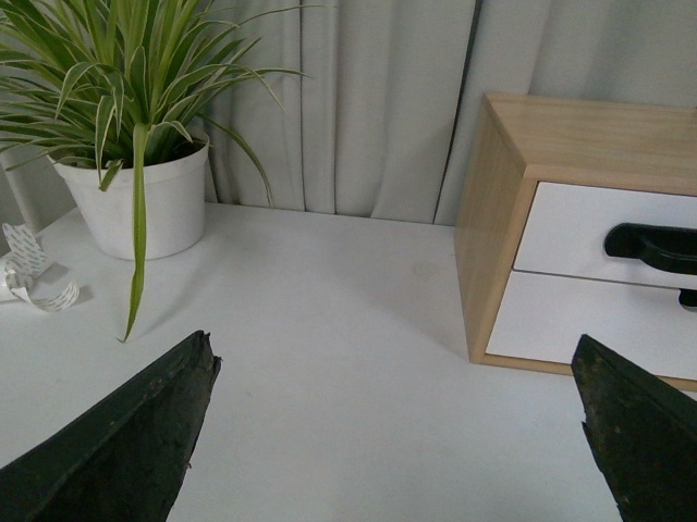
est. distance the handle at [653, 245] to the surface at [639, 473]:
31.0 centimeters.
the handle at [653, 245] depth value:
32.7 centimeters.
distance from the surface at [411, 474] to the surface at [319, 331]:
18.7 centimeters.
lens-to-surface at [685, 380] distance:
41.6 centimeters.
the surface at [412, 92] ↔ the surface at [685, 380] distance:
44.3 centimeters.
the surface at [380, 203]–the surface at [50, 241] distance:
48.2 centimeters.
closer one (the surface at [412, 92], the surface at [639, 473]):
The surface at [639, 473].
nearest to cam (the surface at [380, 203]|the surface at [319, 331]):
The surface at [319, 331].
